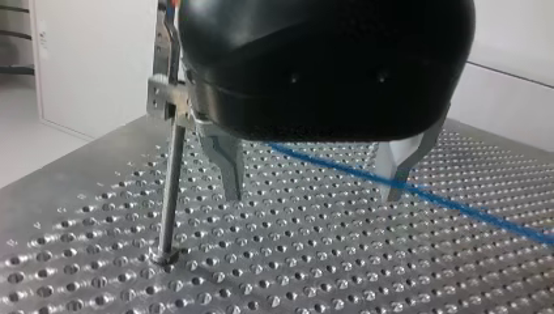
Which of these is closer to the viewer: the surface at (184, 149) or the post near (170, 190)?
That would be the post near (170, 190).

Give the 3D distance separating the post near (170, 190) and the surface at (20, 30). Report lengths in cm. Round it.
That's roughly 190 cm.

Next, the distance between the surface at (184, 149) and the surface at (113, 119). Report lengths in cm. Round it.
I'd say 124 cm.

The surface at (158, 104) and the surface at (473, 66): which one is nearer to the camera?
Looks like the surface at (158, 104).

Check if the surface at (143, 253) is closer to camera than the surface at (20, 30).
Yep.

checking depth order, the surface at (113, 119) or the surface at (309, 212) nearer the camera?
Looks like the surface at (309, 212).

